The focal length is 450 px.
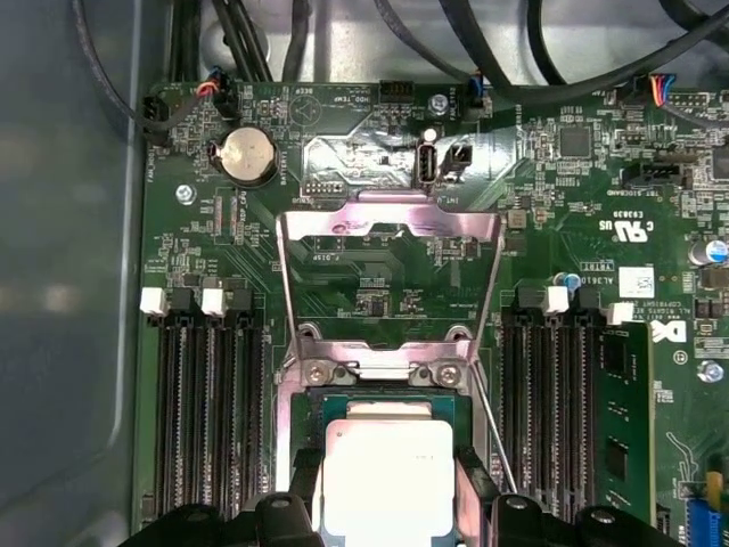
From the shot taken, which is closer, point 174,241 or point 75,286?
point 75,286

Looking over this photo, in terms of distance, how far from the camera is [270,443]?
16.3 cm

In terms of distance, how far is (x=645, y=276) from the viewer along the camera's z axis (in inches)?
6.57

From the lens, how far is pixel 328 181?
0.170 metres

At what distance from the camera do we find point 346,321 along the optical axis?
0.166 metres

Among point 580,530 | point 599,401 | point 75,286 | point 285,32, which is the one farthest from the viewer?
point 285,32

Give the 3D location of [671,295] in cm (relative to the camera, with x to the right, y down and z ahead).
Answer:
(11.5, 0.7, 16.7)

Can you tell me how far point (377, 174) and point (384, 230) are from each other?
2.1cm

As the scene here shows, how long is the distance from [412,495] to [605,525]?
0.063m

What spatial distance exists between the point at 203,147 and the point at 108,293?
63mm

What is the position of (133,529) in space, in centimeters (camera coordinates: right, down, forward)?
(-8.3, 9.1, 16.2)

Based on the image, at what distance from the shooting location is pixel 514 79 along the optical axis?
186 millimetres

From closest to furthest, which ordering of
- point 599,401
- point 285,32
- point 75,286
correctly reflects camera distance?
point 75,286 < point 599,401 < point 285,32

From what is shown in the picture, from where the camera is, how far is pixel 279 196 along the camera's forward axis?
0.556 ft

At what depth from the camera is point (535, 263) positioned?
0.167m

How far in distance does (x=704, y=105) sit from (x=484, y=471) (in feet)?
0.525

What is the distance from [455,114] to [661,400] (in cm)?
13.1

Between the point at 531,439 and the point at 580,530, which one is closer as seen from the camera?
the point at 580,530

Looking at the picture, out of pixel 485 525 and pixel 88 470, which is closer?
pixel 485 525

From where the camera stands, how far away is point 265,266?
168mm

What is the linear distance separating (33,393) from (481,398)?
0.452 feet

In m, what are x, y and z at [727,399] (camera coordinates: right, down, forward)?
(0.134, 0.045, 0.164)

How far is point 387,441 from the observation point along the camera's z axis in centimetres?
14.7
